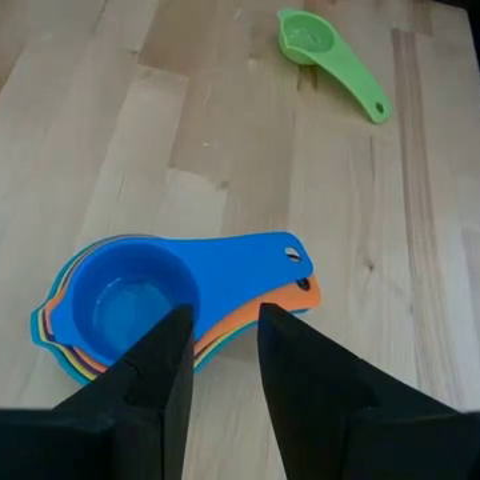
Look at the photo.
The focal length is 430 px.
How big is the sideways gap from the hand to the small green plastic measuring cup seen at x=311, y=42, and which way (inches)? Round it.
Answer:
My estimate is 4 inches to the right.
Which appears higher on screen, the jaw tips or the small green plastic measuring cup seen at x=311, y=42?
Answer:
In the shot, the small green plastic measuring cup seen at x=311, y=42 appears higher than the jaw tips.
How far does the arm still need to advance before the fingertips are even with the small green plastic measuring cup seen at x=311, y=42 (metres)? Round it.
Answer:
0.33 metres or so.
